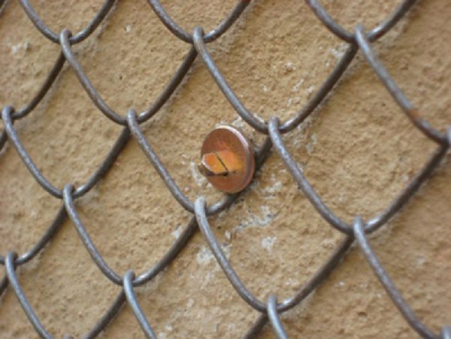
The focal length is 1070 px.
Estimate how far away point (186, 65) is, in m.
0.398
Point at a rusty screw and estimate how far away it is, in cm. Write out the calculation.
Location: (227, 160)
Opposite edges: (219, 126), (234, 192)
Apparent span = sqrt((234 - 219)^2 + (192 - 126)^2) = 68 px
Real span ≈ 2.4 cm
Distance from the camera = focal length * real span / apparent span = 1070 * 2.4 / 68 = 37.8 cm
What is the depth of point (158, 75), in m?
0.410
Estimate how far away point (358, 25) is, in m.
0.351
